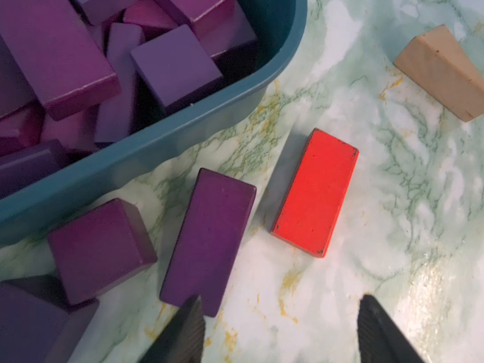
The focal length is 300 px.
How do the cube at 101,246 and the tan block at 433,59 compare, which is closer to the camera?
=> cube
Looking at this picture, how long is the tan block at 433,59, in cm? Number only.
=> 6.7
